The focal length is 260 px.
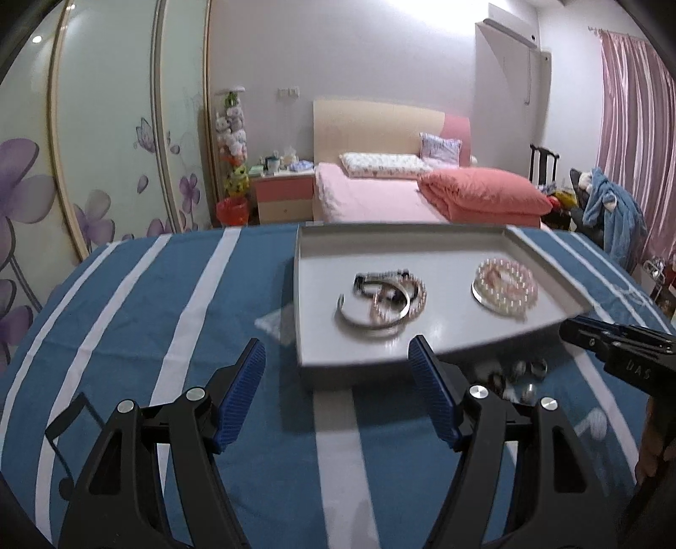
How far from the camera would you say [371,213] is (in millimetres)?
1229

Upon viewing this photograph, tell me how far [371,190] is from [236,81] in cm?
146.0

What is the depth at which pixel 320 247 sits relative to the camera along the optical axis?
1.051 feet

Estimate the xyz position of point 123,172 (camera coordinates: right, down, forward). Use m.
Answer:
(-0.927, -0.441, 0.780)

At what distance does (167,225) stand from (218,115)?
3.294ft

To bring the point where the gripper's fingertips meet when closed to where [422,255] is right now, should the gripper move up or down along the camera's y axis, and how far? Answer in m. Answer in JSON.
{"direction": "up", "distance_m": 0.059}

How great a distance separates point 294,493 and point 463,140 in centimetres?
263.1

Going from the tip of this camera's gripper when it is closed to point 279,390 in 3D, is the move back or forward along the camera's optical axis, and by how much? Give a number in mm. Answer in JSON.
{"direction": "forward", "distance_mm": 38}

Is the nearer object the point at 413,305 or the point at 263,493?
the point at 263,493

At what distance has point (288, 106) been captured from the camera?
1.77 m

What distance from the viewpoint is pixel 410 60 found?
5.317 ft

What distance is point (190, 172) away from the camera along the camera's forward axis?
149.6cm

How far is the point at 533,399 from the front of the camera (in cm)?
14.8

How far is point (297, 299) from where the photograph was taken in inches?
8.15

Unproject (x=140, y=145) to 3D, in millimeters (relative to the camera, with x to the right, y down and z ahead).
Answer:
(-951, -623, 881)

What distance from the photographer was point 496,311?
0.23 metres

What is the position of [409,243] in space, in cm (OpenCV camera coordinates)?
(9.6, -4.0, 33.6)

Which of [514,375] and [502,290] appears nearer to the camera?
[514,375]

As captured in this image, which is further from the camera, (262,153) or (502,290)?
(262,153)

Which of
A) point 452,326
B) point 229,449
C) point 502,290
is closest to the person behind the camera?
point 229,449

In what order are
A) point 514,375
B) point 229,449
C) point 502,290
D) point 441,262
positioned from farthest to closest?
point 441,262 > point 502,290 > point 514,375 > point 229,449

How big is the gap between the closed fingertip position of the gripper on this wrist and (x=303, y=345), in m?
0.08

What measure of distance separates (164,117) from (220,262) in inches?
52.25

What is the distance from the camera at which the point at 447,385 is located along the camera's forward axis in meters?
0.08

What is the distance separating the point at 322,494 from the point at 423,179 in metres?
1.64

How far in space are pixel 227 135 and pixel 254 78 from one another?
558mm

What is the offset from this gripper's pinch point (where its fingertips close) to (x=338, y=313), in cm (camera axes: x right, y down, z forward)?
(0.2, 0.1, 10.4)
